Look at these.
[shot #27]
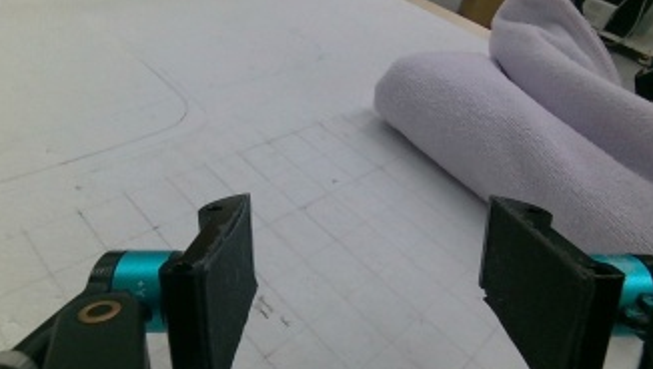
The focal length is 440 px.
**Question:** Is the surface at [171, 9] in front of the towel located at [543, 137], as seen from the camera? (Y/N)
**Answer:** N.

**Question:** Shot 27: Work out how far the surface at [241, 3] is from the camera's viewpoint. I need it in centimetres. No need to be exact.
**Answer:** 38 centimetres.

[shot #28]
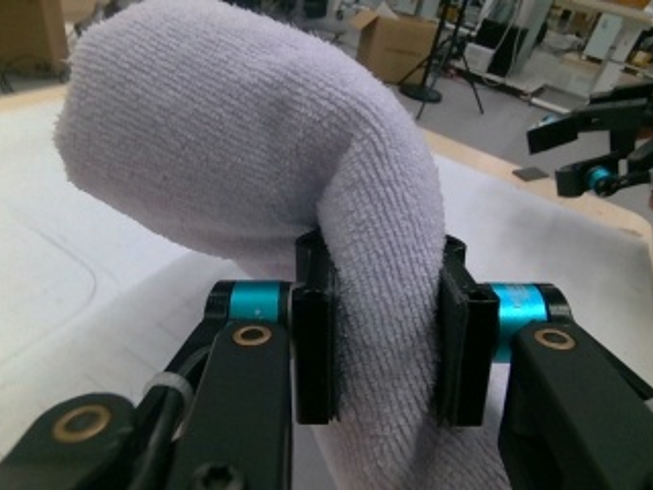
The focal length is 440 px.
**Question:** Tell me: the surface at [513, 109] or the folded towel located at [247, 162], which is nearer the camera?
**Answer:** The folded towel located at [247, 162].

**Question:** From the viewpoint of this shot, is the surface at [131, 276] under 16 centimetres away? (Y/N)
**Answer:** N.

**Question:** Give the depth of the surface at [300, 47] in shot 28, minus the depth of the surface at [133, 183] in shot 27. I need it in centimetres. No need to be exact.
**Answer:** -11 centimetres.

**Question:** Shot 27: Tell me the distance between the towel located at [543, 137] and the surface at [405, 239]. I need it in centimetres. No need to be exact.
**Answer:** 8 centimetres.

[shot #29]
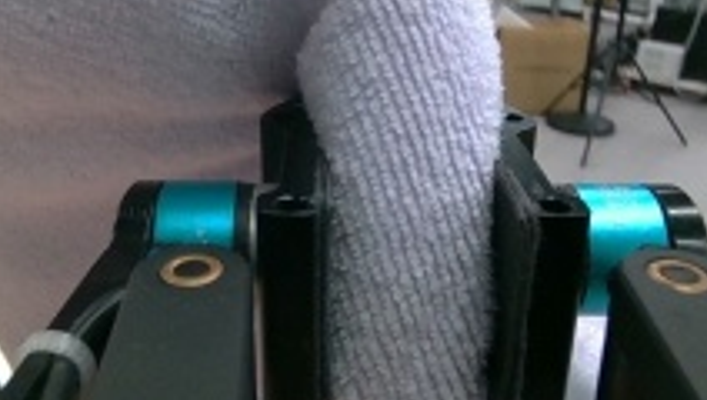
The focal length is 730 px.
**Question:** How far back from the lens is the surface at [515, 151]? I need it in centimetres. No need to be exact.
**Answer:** 9 centimetres.

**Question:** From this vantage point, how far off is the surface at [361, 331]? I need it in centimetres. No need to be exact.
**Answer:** 9 centimetres.

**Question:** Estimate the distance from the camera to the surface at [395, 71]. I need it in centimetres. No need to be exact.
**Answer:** 8 centimetres.

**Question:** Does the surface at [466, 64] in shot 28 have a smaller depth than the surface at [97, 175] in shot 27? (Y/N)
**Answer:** N.

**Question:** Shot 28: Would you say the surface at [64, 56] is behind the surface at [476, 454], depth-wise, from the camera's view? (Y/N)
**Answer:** Y.

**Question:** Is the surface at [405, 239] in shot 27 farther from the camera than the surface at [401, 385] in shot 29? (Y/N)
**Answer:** Y.

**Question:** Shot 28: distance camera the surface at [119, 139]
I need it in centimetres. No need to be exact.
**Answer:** 9 centimetres.

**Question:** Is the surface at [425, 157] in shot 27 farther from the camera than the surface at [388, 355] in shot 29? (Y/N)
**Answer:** Y.

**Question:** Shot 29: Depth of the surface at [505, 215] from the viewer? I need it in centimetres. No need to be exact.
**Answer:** 8 centimetres.

